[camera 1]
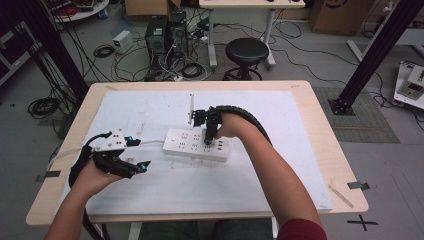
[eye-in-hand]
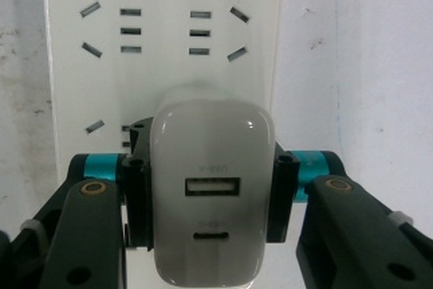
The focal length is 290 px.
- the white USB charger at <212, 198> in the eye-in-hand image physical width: 3 centimeters
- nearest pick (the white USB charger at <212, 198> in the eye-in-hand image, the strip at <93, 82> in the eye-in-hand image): the white USB charger
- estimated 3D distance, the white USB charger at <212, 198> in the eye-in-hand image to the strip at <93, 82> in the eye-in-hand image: 6 centimeters
